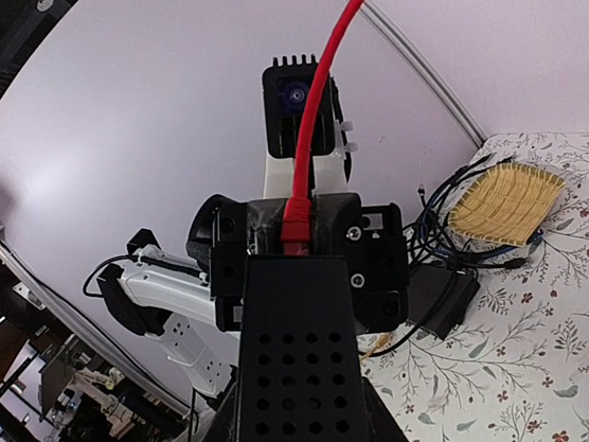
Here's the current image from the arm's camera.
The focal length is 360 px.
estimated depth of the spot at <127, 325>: 43.9 cm
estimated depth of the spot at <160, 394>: 82.9 cm
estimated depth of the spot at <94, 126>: 70.6 cm
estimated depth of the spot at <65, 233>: 74.2 cm
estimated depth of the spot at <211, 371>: 53.9 cm
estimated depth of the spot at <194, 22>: 69.2 cm
